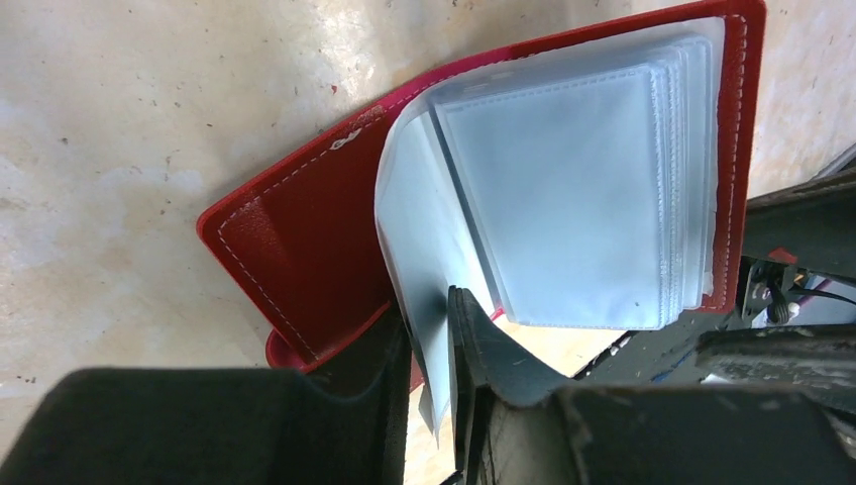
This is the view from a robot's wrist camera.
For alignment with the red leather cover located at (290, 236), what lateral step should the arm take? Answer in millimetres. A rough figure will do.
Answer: 40 mm to the left, roughly.
